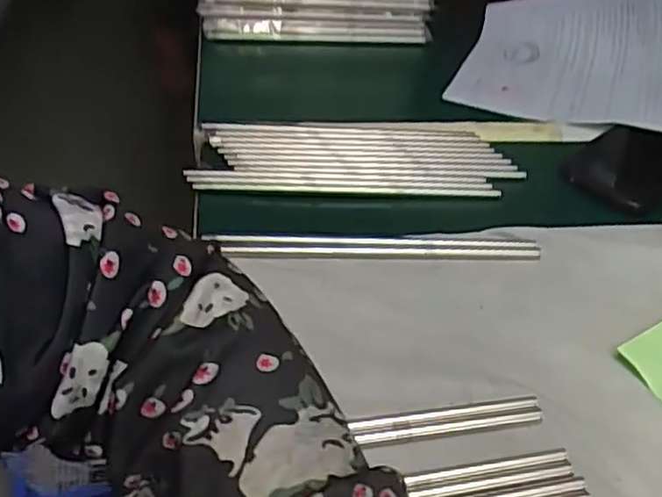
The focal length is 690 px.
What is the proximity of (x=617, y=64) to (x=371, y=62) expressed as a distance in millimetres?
257

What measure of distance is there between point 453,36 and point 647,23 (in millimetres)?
198

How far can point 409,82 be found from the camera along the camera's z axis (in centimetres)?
77.8

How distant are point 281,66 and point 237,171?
0.267m

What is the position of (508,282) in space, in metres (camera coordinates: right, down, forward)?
(0.117, 0.022, 0.452)

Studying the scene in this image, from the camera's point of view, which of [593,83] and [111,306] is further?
[593,83]

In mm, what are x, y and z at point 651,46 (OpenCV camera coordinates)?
(326, -205, 686)

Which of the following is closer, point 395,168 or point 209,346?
point 209,346

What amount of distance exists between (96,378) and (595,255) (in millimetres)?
362

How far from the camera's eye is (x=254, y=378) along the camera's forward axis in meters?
0.227

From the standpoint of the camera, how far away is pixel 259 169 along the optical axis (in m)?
0.517

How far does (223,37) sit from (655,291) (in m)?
0.489

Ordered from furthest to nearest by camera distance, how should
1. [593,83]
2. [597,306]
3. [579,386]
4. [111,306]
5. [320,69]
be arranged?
1. [320,69]
2. [593,83]
3. [597,306]
4. [579,386]
5. [111,306]

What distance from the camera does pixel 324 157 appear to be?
0.529 m

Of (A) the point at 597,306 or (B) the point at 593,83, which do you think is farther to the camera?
(B) the point at 593,83

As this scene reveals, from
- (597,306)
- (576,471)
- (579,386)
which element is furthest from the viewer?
(597,306)

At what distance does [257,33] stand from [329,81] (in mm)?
103

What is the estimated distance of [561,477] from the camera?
0.337 m

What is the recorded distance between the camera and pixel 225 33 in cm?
71.4

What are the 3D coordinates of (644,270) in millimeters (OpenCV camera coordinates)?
(216, 15, 466)

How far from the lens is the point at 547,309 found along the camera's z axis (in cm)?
42.8

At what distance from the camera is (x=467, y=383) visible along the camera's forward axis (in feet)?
1.246

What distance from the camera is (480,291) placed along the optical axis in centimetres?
44.2
